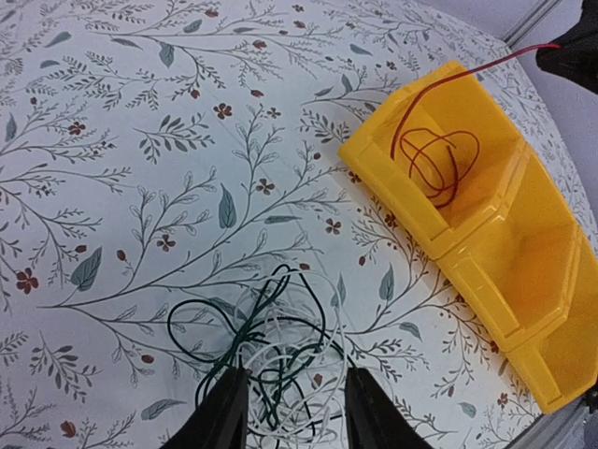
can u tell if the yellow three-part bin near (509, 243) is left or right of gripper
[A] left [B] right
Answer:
[B]
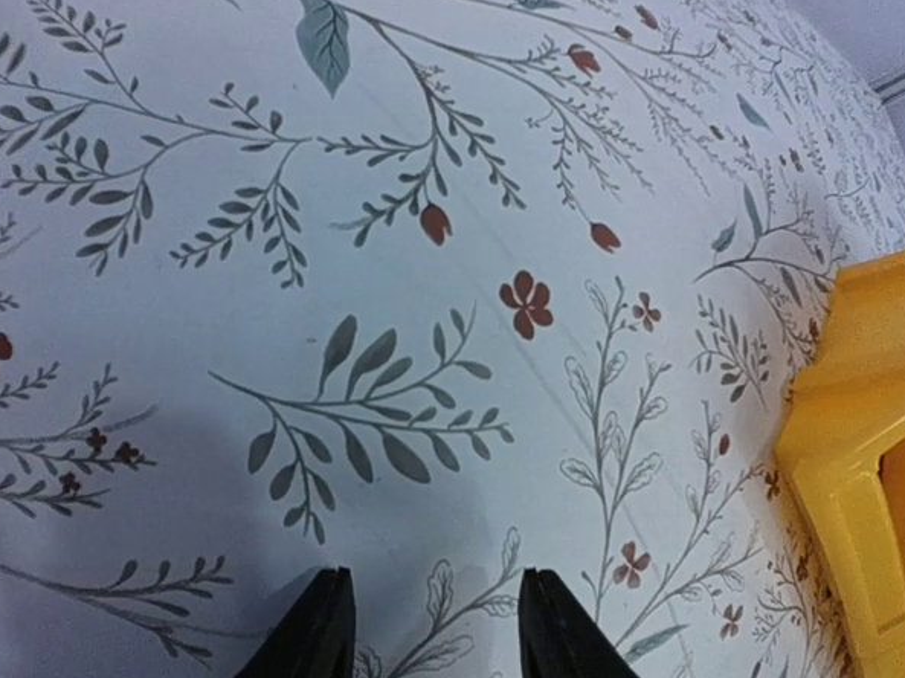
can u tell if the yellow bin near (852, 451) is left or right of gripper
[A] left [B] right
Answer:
[B]
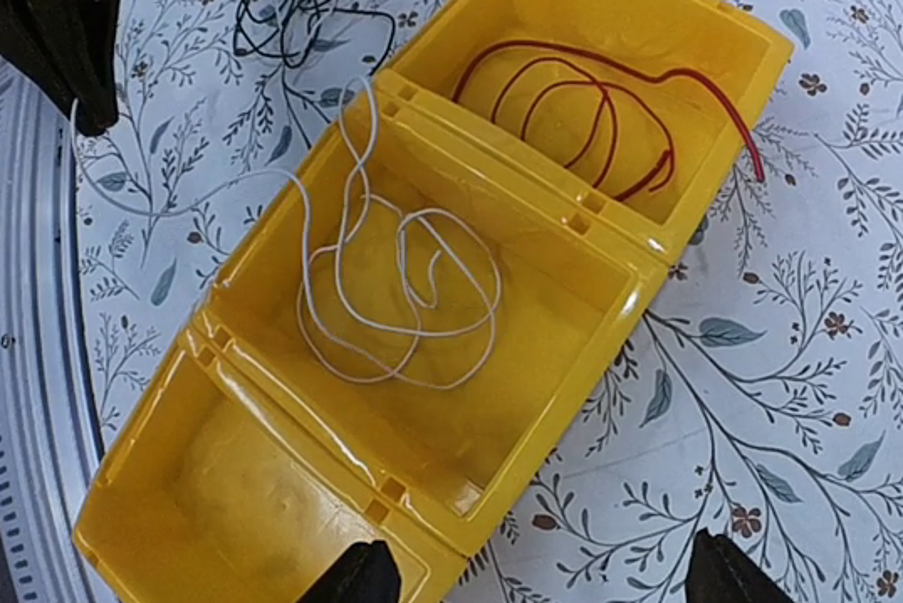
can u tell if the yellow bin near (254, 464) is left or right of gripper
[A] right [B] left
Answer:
[B]
